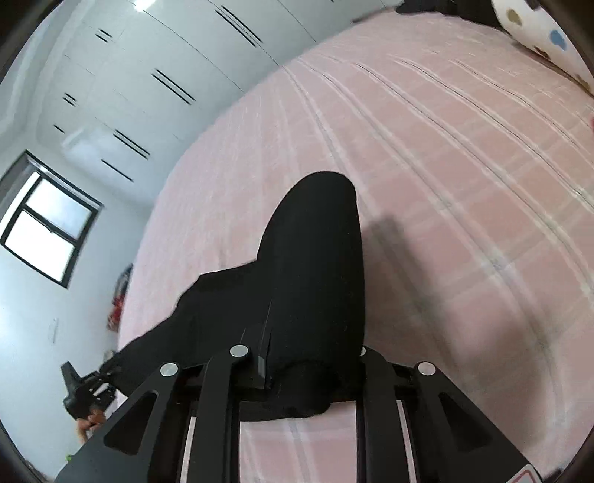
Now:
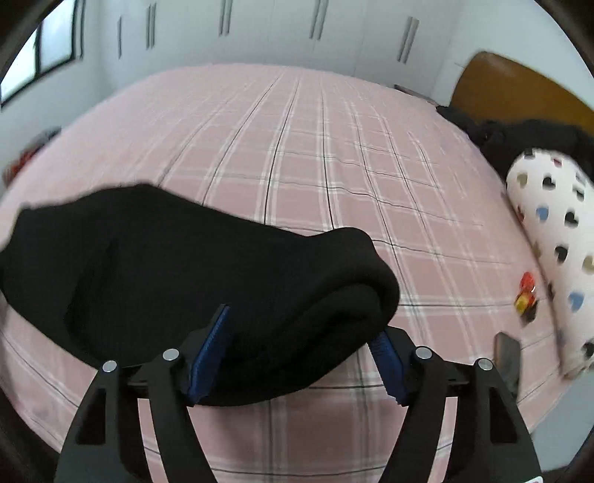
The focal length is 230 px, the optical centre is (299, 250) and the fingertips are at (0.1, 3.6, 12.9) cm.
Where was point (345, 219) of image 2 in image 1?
[386, 213]
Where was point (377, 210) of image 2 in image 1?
[413, 175]
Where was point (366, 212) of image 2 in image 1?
[404, 188]
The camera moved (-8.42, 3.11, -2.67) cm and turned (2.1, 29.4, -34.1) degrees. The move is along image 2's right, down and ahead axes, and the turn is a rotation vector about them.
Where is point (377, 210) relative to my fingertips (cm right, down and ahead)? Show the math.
Same point in image 1: (413, 175)
Lens distortion: too large to triangulate
Estimated depth: about 33.7 cm
Right of the camera: about 12.0 cm
Down from the camera: about -6.2 cm
From the fingertips = (right, down, depth) - fingertips = (12.0, -6.2, 33.7) - (0.1, 3.6, 12.9) = (11.9, -9.8, 20.8) cm
Between the fingers? no
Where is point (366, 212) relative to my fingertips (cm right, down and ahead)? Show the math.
Same point in image 1: (404, 188)
Lens distortion: too large to triangulate
Estimated depth: about 32.8 cm
Right of the camera: about 9.9 cm
Down from the camera: about -5.6 cm
From the fingertips = (right, down, depth) - fingertips = (9.9, -5.6, 32.8) - (0.1, 3.6, 12.9) = (9.8, -9.2, 19.9) cm
Between the fingers? no
